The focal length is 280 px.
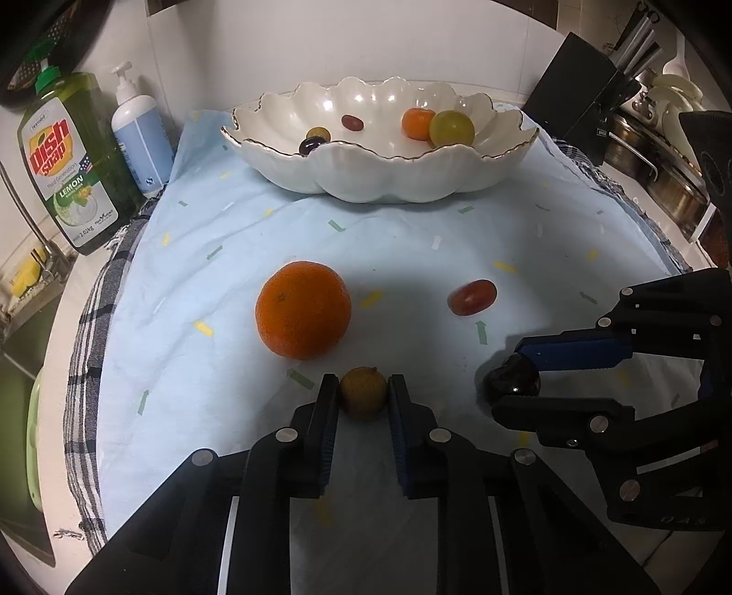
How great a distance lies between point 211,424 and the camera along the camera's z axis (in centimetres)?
11.4

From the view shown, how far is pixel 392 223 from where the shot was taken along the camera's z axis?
0.190 metres

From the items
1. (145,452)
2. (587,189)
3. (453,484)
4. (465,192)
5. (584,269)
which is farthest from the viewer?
(587,189)

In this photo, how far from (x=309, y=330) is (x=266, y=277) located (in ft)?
0.218

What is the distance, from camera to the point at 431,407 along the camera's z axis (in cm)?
12.0

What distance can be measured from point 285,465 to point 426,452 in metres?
0.041

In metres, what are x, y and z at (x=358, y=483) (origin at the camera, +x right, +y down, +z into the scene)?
(-0.002, 0.072, 0.102)

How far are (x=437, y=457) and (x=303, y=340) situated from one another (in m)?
0.072

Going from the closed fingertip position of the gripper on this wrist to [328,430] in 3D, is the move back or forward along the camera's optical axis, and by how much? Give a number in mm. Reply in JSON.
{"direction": "back", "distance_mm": 45}

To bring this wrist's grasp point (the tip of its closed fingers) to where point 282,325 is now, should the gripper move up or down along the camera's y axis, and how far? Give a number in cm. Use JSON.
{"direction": "up", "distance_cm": 2.9}

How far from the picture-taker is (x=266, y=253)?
0.575 ft

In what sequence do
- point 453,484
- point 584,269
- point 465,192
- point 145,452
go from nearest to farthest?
point 453,484, point 145,452, point 584,269, point 465,192

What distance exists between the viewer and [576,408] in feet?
0.238

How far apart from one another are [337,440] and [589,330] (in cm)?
12.4

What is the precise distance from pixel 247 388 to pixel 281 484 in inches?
2.92

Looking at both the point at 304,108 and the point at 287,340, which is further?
the point at 304,108

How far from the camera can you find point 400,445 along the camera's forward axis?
8.1 cm

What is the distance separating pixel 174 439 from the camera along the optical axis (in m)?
0.107

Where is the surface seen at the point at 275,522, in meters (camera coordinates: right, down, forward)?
(-0.019, 0.046, 0.046)

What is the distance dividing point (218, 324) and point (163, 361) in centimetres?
4.2

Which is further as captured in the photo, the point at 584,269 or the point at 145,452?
the point at 584,269

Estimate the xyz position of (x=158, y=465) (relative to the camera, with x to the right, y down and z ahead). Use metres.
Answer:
(-0.103, 0.078, 0.098)

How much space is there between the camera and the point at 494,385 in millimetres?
110

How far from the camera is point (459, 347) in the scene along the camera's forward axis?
0.136 m

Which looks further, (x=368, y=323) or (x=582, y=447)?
(x=368, y=323)

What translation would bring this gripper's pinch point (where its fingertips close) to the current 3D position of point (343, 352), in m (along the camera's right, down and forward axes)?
(-0.009, -0.014, 0.007)

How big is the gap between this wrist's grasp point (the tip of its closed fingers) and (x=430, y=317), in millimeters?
51
